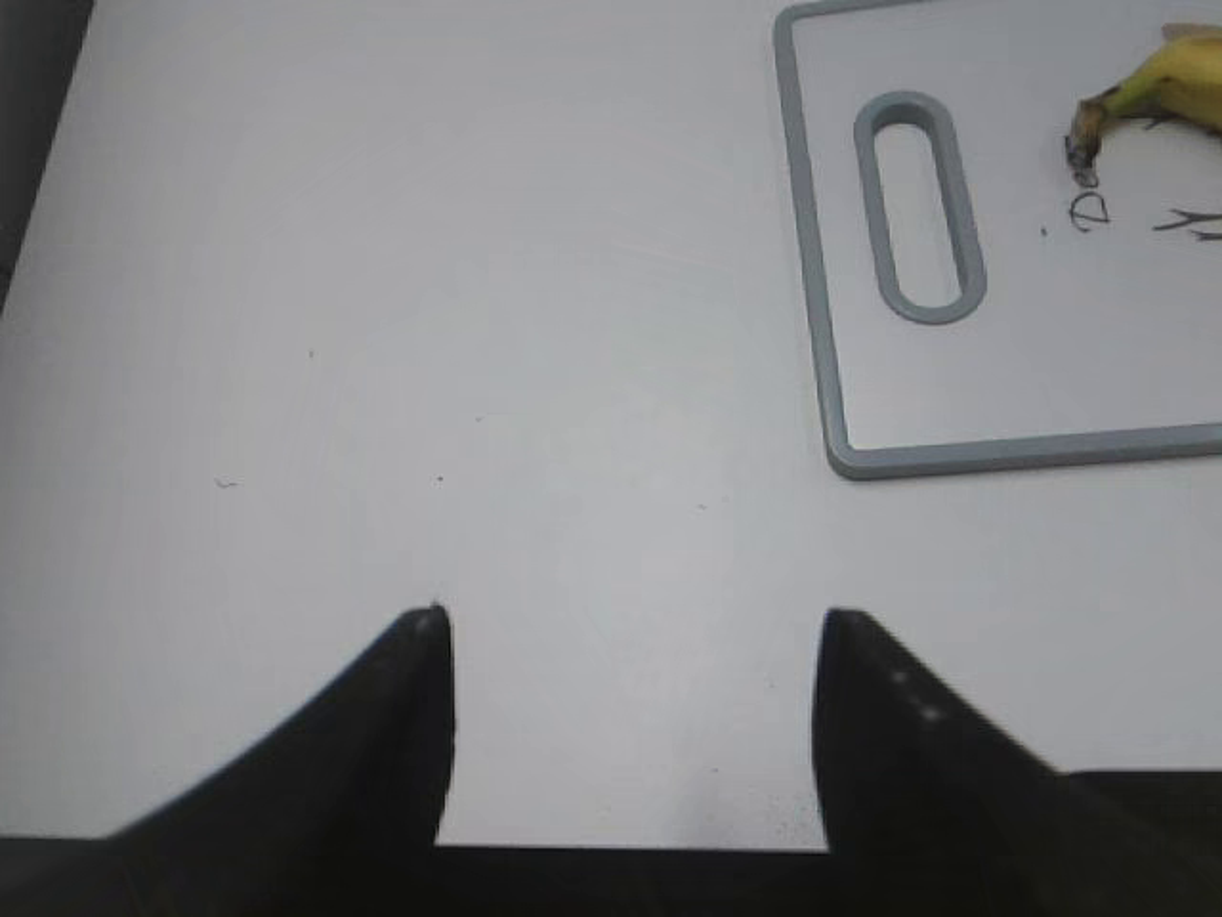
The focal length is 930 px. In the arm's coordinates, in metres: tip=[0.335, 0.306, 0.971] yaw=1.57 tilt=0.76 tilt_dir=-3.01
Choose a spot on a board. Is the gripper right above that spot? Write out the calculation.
Board: at (1012, 449)
Spot straight below the gripper: (694, 770)
Gap right in the image ≈ 0.116 m
Gap up in the image ≈ 0.108 m
Image right, in the arm's axes = (cos(yaw), sin(yaw)) = (cos(1.57), sin(1.57)) = (0.001, 1.000)
Image up, in the arm's axes = (-sin(yaw), cos(yaw)) = (-1.000, 0.001)
Move = gap right * image right + gap up * image up = 0.116 * (0.001, 1.000) + 0.108 * (-1.000, 0.001) = (-0.108, 0.116) m
Target = tip + move = (0.335, 0.306) + (-0.108, 0.116) = (0.227, 0.422) m
Length of the move = sqrt((-0.108)^2 + 0.116^2) = 0.158 m
Lined up (within 0.02 m)? 0.158 >= 0.02, so no
